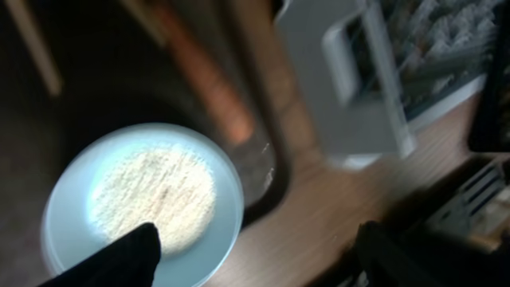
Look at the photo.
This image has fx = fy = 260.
Lateral offset direction of the dark brown serving tray @ [126, 90] relative to the TCP: left or right? Left.
What's the sideways correction so the jaws line up with the pale blue bowl @ [72, 241]? Left 117 millimeters.
Give the up/down error between the gripper's forward axis and the pale blue bowl @ [72, 241], measured in the wrist camera view. Down 55 millimeters.
